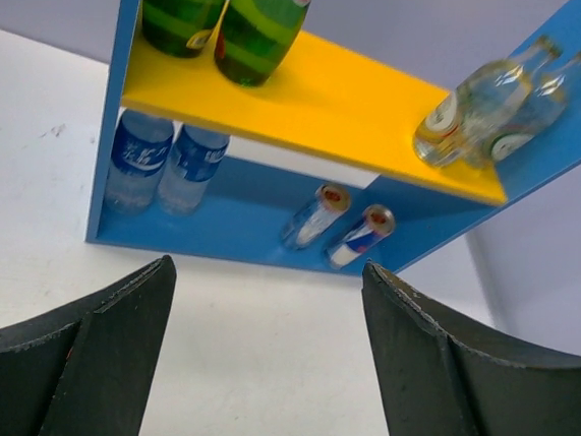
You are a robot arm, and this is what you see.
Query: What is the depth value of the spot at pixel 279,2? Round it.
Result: 33 cm
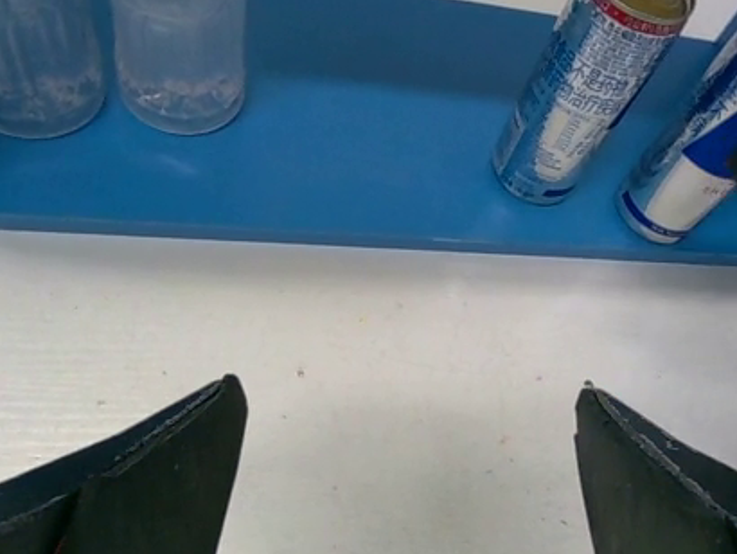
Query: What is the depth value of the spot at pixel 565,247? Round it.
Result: 40 cm
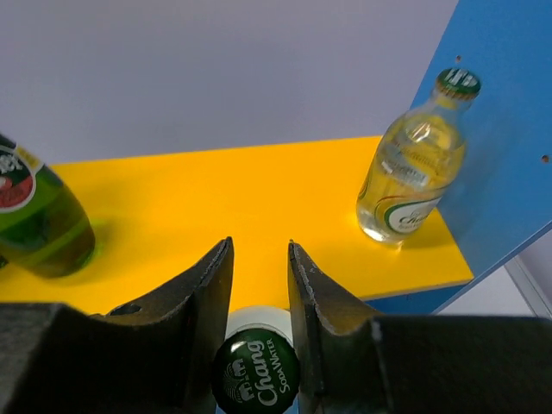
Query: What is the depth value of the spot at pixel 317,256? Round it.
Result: 32 cm
